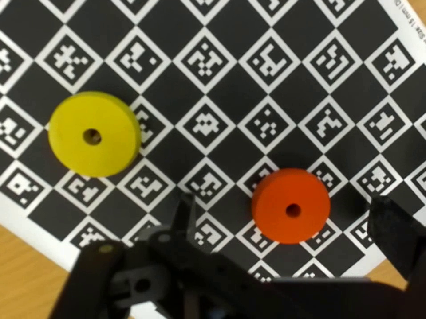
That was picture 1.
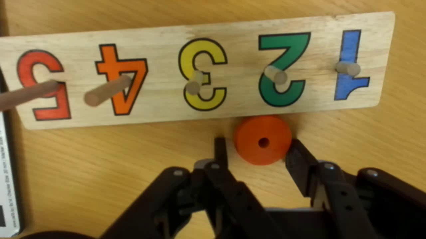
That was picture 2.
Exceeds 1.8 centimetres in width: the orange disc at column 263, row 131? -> yes
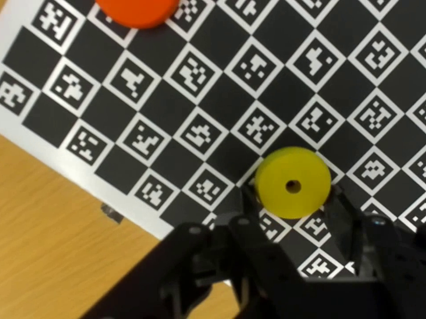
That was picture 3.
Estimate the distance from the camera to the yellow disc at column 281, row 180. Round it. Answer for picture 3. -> It's about 16 centimetres away.
